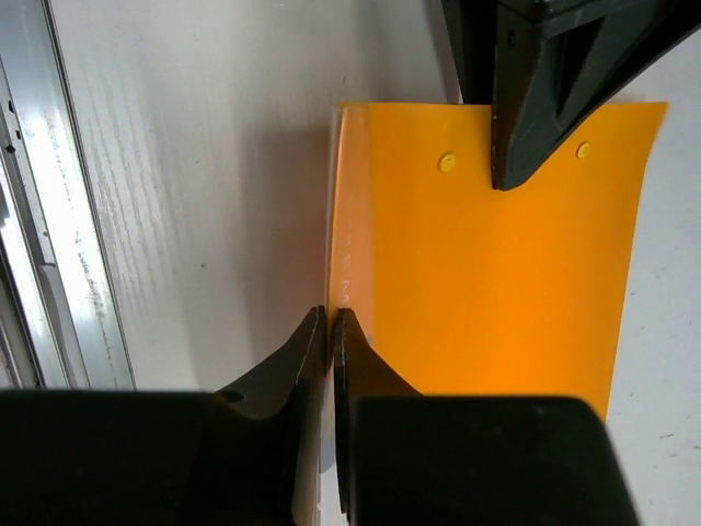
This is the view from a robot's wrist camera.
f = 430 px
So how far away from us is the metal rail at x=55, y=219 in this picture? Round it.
18 cm
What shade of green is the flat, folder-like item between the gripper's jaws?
It isn't green; it's orange.
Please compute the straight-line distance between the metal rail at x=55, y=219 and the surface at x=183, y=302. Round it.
6 cm
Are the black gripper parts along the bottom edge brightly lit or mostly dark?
They are mostly dark, with little detail showing.
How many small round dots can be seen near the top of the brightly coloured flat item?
Two
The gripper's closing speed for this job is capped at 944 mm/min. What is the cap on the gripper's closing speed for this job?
944 mm/min
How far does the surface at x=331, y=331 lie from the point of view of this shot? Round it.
12 cm
